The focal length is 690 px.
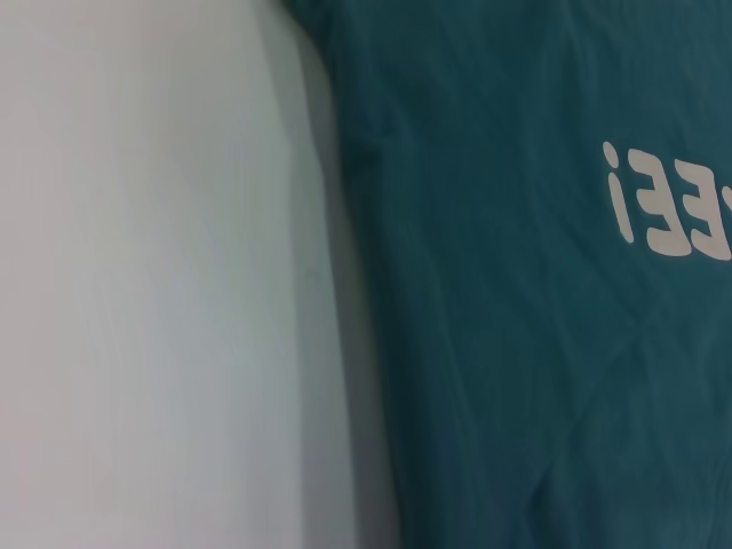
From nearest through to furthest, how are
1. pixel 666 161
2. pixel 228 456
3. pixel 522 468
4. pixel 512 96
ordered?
pixel 228 456 < pixel 522 468 < pixel 512 96 < pixel 666 161

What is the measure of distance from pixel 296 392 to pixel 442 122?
0.405 feet

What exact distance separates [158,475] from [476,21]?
9.01 inches

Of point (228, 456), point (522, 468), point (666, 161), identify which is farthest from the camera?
point (666, 161)

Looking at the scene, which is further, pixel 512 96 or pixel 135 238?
pixel 512 96

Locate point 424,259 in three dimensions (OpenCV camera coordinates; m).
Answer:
(0.023, -0.007, 0.237)

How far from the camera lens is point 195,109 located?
0.21 metres

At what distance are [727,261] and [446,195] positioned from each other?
7.49 inches

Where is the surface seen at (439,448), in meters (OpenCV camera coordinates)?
(0.025, 0.052, 0.215)

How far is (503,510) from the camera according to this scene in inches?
8.81

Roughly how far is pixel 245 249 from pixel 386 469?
0.261 feet

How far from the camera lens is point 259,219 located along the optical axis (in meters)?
0.22

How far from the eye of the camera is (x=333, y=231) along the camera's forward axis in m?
0.23

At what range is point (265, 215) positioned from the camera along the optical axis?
21.7 centimetres

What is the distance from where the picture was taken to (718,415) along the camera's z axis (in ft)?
1.02

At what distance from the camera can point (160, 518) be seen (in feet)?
0.56

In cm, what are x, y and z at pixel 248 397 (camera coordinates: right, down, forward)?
(-3.1, 3.3, 19.5)

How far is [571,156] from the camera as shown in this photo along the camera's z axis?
0.31 metres

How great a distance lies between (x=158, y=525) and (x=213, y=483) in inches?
0.67

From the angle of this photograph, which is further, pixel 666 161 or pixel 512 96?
pixel 666 161

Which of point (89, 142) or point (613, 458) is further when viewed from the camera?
point (613, 458)

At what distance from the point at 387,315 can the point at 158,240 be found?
74mm

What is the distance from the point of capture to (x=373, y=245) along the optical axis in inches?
9.02
